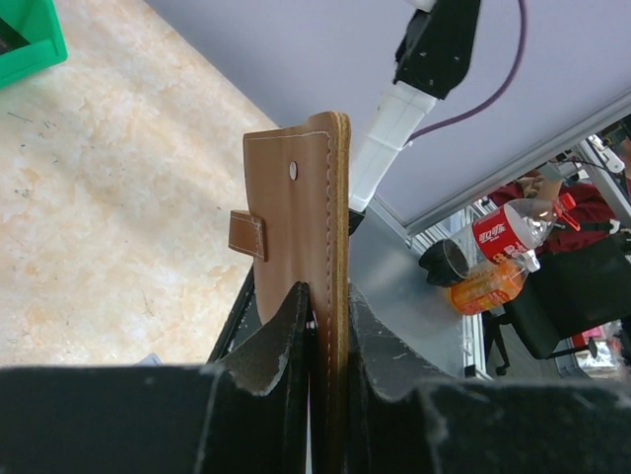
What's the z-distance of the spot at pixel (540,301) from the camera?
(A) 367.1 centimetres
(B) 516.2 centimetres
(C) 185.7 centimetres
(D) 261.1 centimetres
D
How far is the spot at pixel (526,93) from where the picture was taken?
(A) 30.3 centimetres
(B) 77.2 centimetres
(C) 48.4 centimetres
B
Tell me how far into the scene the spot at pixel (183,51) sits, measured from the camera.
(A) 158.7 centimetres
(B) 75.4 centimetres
B
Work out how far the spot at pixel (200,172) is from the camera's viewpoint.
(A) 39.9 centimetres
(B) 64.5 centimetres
B
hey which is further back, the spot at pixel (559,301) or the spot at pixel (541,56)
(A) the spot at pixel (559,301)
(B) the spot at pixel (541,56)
A
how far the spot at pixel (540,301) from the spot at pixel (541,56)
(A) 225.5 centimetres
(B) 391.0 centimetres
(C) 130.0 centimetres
A
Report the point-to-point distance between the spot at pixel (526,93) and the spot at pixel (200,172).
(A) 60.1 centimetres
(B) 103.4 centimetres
A
